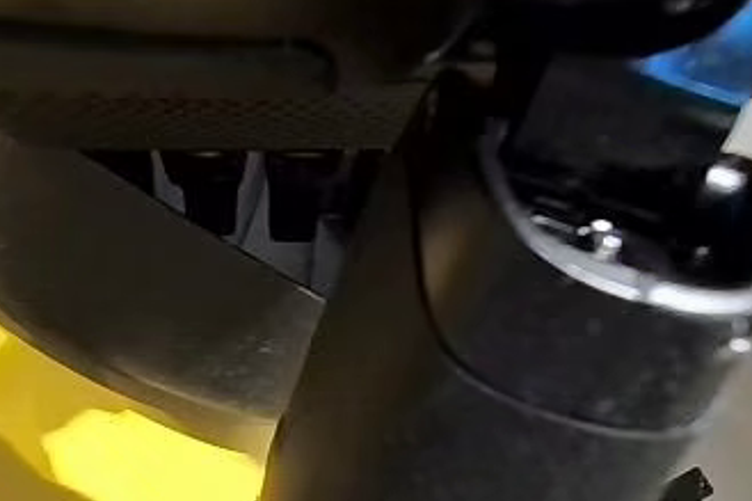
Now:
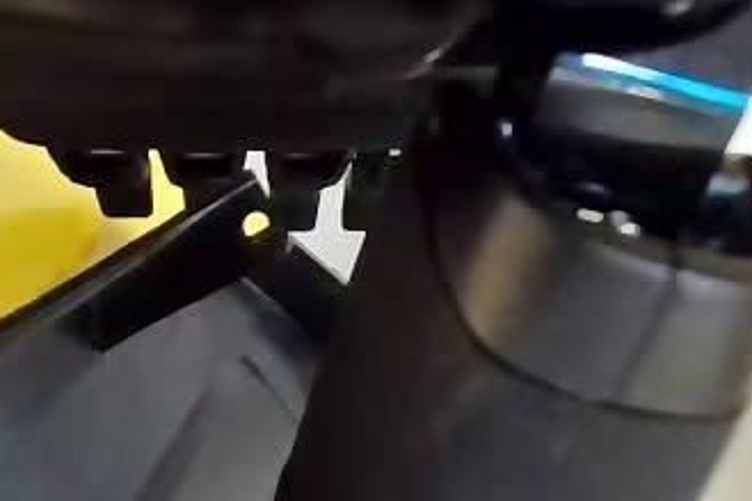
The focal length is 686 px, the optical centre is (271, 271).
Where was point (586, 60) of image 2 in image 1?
moved
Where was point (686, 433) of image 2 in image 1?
on the gripper
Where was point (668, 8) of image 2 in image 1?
on the gripper
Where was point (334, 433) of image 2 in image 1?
on the gripper
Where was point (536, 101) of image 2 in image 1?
on the gripper
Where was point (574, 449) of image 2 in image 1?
on the gripper
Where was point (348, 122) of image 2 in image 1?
on the gripper
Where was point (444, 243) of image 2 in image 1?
on the gripper
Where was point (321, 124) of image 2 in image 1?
on the gripper
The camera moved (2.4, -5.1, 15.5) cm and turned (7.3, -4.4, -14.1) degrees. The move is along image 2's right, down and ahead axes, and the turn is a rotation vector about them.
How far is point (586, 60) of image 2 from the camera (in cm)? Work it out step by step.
Same point in image 1: it moved, so can't triangulate
Estimated depth ≈ 5.3 cm
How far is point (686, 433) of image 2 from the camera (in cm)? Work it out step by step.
Same point in image 1: it moves with the camera, so can't triangulate
Estimated depth ≈ 5.5 cm
